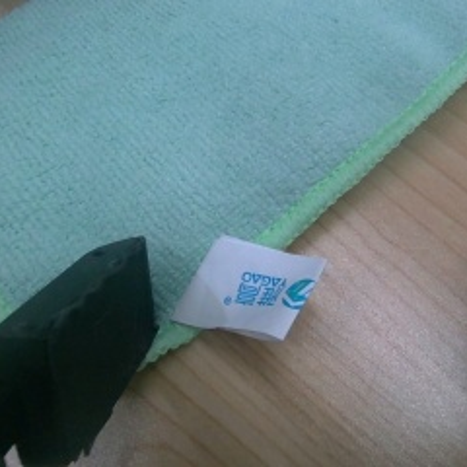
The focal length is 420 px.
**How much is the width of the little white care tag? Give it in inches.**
1.1 inches.

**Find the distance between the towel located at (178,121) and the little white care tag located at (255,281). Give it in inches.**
2.3 inches.

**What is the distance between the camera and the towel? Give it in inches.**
5.0 inches.

